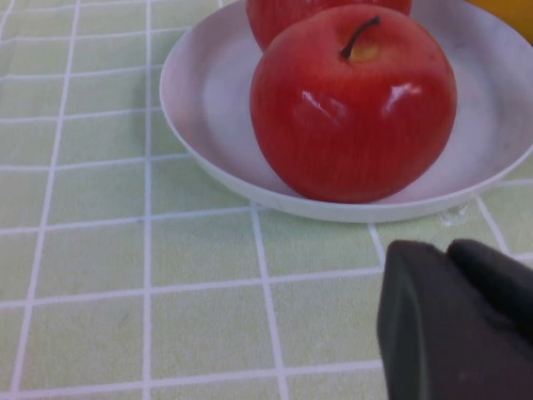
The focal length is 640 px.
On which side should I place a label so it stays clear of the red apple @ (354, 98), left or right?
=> left
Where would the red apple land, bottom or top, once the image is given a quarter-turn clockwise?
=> bottom
